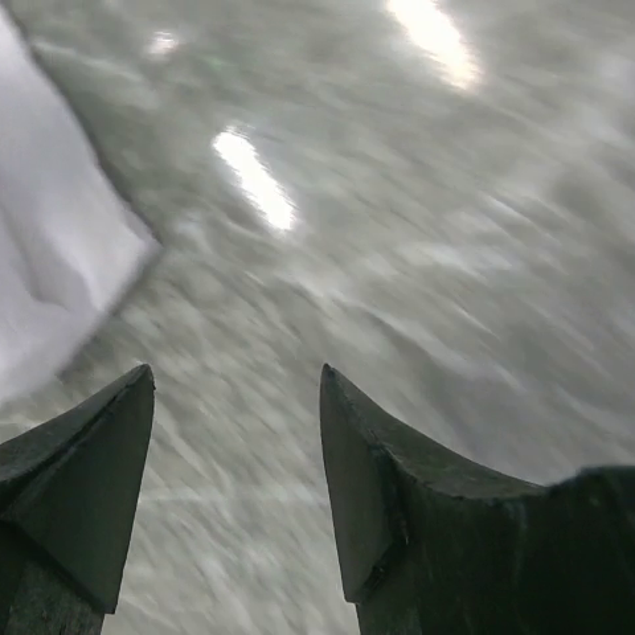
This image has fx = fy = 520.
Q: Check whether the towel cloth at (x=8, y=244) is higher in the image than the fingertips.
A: Yes.
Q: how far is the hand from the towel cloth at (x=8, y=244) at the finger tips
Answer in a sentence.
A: The distance from the fingertips to the towel cloth is 19.3 cm.
